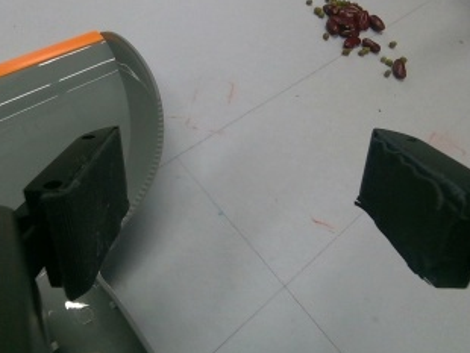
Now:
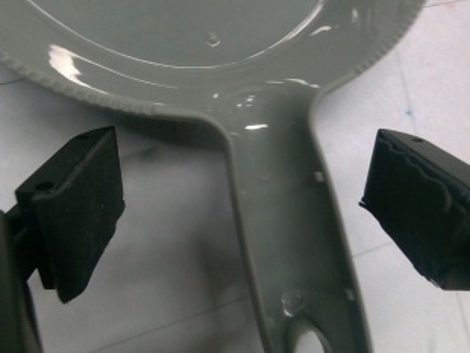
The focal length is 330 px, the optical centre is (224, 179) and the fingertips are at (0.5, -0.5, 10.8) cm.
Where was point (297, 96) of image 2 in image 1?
[118, 245]
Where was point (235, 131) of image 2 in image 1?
[57, 309]
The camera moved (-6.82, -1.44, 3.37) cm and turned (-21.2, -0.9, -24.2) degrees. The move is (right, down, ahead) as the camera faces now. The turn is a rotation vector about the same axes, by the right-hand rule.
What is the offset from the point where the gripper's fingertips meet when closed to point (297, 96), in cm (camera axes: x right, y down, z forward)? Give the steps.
In image 1: (118, 245)
Lens distortion: small
Without the rotation = (118, 245) rotated by (21.2, 0.9, 24.2) degrees = (130, 76)
Shift in x = 130 - 297 = -167 px
Pixels from centre = 130 - 224 = -94 px
Depth = (focal length * move right - pixels from centre * move ahead) / shift = (330 * (-6.82) - (-94) * 3.37) / (-167) = (-2250.6 - (-316.78)) / (-167) = -1933.82 / (-167) = 11.6 cm
Right of the camera = (x - centre x) * depth / focal length = (297 - 224) * 11.6 / 330 = 2.6 cm
Down from the camera = (y - centre y) * depth / focal length = (96 - 179) * 11.6 / 330 = -2.9 cm
Offset = (right, down, depth) - fingertips = (2.6, -2.9, 11.6) - (0.5, -0.5, 10.8) = (2.1, -2.4, 0.8) cm
Is that point where the fingertips would close? no
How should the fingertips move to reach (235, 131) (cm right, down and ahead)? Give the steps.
In image 1: (57, 309)
Lens distortion: small
Without the rotation = (57, 309) rotated by (21.2, 0.9, 24.2) degrees = (57, 110)
Shift in x = 57 - 235 = -178 px
Pixels from centre = 57 - 224 = -167 px
Depth = (focal length * move right - pixels from centre * move ahead) / shift = (330 * (-6.82) - (-167) * 3.37) / (-178) = (-2250.6 - (-562.79)) / (-178) = -1687.81 / (-178) = 9.5 cm
Right of the camera = (x - centre x) * depth / focal length = (235 - 224) * 9.5 / 330 = 0.3 cm
Down from the camera = (y - centre y) * depth / focal length = (131 - 179) * 9.5 / 330 = -1.4 cm
Offset = (right, down, depth) - fingertips = (0.3, -1.4, 9.5) - (0.5, -0.5, 10.8) = (-0.2, -0.9, -1.3) cm
Is that point where the fingertips would close? maybe
